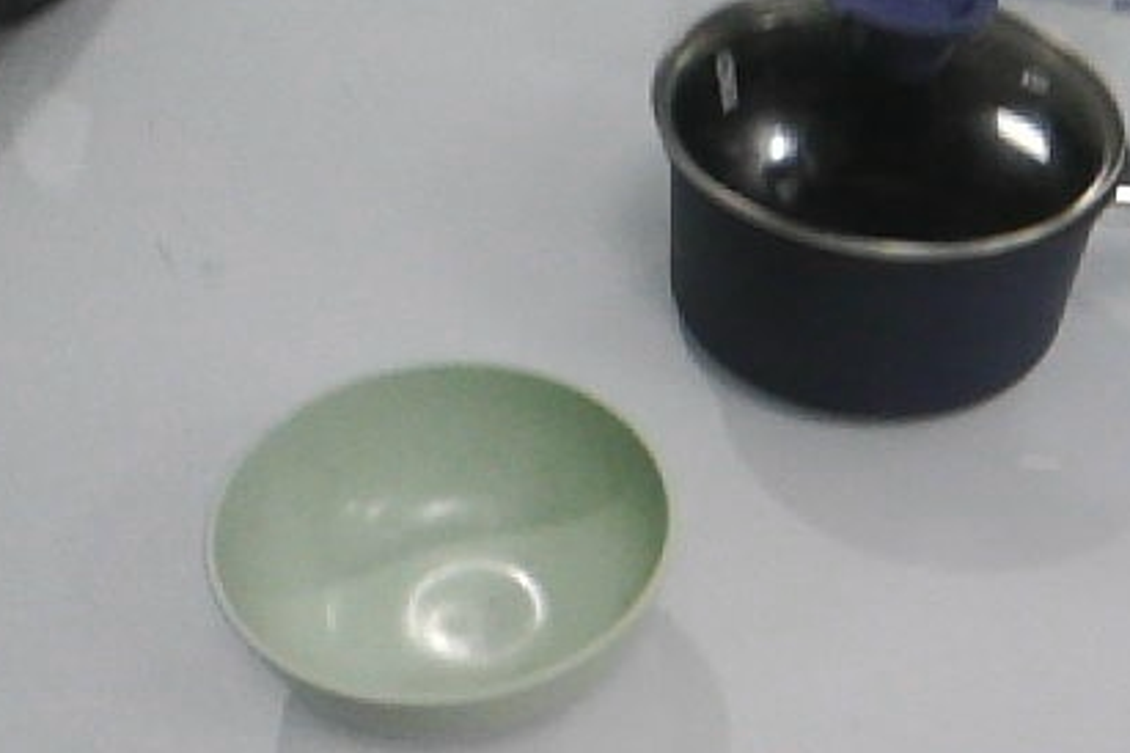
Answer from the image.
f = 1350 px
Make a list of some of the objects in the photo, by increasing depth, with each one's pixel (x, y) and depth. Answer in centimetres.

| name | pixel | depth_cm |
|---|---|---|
| green bowl | [438, 542] | 47.0 |
| black object | [828, 328] | 48.0 |

